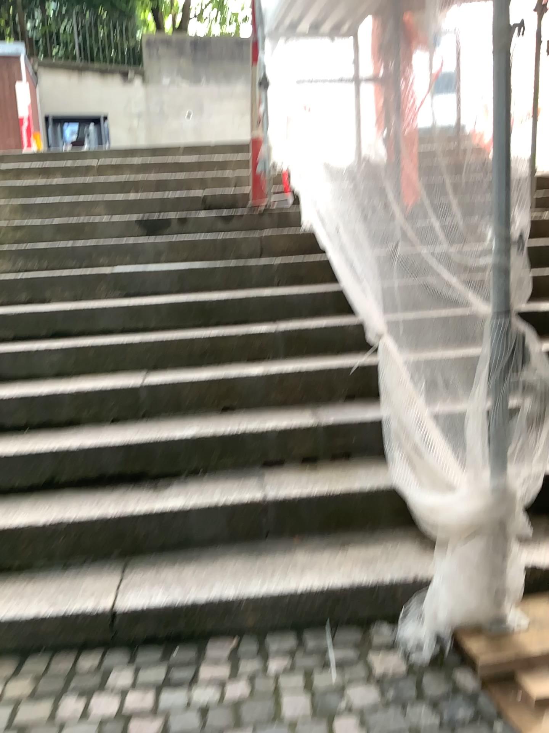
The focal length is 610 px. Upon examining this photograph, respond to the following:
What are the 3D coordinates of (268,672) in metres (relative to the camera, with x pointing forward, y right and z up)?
(1.78, -0.01, -0.92)

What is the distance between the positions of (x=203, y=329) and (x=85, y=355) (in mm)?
624

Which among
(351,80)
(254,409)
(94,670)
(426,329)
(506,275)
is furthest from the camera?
(351,80)

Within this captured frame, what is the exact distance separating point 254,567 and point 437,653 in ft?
2.10

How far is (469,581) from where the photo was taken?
1.89 m

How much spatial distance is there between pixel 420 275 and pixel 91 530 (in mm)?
1608

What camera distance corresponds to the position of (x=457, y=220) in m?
2.02

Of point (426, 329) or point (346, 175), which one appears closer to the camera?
point (426, 329)

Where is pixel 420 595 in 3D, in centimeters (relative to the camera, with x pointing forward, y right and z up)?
(202, 49, -78)

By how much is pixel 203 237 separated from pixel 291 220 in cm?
66

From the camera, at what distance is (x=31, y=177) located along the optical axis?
4.92 metres

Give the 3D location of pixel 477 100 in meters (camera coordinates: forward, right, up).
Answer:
(1.73, 0.58, 0.73)

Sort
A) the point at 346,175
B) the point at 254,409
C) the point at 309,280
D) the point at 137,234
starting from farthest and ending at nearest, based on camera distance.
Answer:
the point at 137,234 → the point at 309,280 → the point at 346,175 → the point at 254,409

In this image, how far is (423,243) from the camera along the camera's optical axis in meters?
2.38

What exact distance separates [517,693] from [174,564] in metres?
1.13

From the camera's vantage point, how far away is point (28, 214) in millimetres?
4312

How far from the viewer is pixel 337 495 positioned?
2389mm

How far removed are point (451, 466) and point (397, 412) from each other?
41 cm

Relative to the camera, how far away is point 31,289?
3.56 metres

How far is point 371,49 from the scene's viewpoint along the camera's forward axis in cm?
281

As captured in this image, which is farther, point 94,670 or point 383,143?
point 383,143

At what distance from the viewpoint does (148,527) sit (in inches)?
91.3

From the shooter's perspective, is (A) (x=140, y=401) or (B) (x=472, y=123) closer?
(B) (x=472, y=123)
